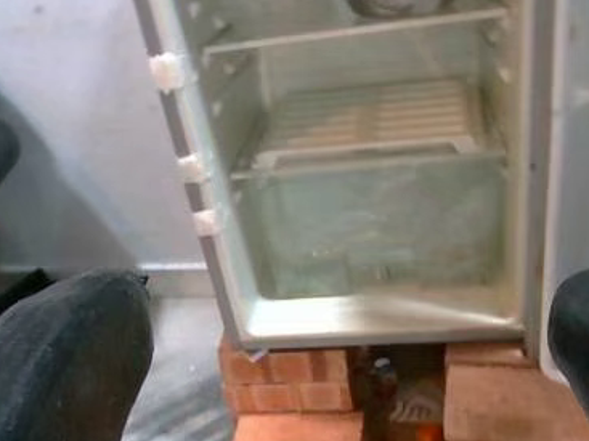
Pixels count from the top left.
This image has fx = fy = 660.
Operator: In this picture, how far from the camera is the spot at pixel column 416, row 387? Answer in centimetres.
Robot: 108.4 centimetres from the camera.
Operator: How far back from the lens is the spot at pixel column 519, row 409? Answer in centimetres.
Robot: About 79.9 centimetres.
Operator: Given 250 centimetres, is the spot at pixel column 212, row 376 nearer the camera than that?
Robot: Yes.
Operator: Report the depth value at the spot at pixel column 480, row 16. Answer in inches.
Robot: That's 29.8 inches.
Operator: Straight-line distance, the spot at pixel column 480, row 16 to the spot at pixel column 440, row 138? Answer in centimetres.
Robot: roughly 15.6 centimetres
